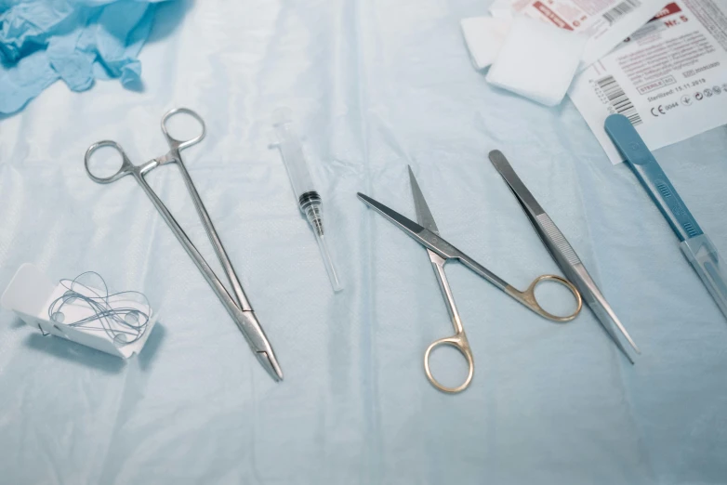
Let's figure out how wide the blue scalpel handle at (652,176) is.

Approximately 15 millimetres

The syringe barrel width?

Approximately 13 millimetres

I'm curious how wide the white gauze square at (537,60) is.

Approximately 62 millimetres

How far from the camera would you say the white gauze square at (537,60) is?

Approximately 585 millimetres

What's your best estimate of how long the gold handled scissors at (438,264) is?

Approximately 137 millimetres

